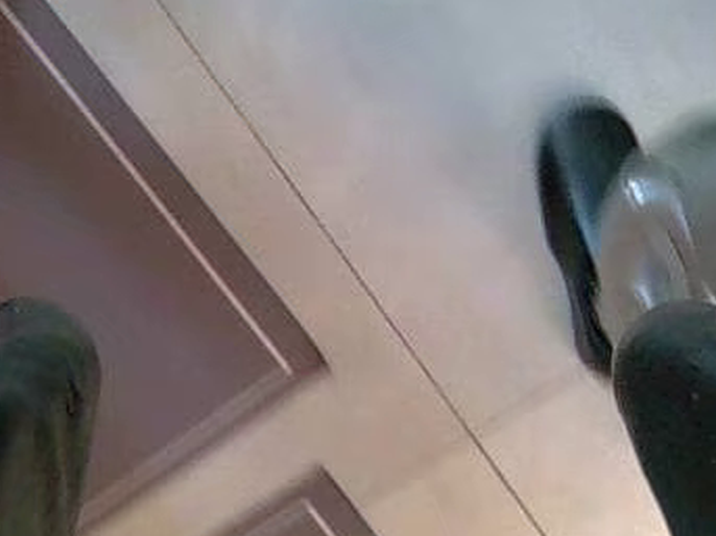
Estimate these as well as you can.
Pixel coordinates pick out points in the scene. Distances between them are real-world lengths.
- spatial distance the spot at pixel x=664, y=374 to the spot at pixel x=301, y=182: 54 cm.
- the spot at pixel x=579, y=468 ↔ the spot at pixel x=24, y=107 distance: 49 cm.
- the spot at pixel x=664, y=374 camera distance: 9 cm.
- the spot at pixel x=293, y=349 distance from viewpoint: 65 cm.
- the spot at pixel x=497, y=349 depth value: 64 cm.
